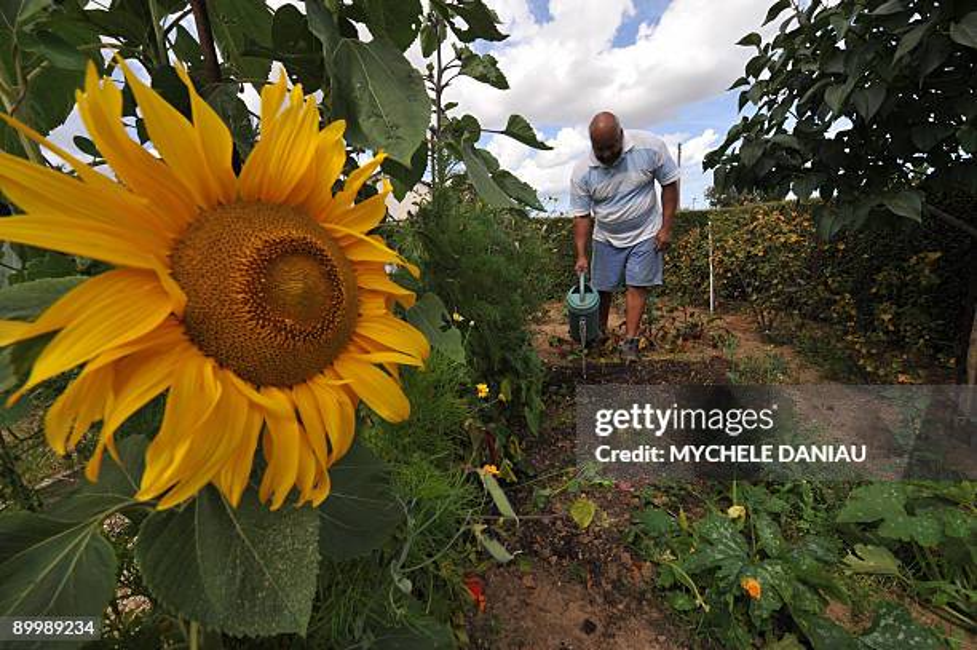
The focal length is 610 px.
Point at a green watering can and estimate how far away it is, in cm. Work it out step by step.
Pixel: (583, 312)
Edge pixels: (581, 273), (585, 345)
Size in pixels = √((585 − 581)² + (345 − 273)²) = 72 px
Real size ≈ 48.3 cm
Distance = focal length × real size / size in pixels = 610 × 48.3 / 72 = 409.2 cm
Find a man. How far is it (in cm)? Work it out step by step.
Pixel: (624, 217)
Edge pixels: (612, 115), (628, 361)
Size in pixels = √((628 − 612)² + (361 − 115)²) = 247 px
Real size ≈ 168.8 cm
Distance = focal length × real size / size in pixels = 610 × 168.8 / 247 = 416.9 cm
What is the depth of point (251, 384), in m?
0.991
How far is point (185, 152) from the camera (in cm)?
96.4
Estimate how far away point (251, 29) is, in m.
1.172
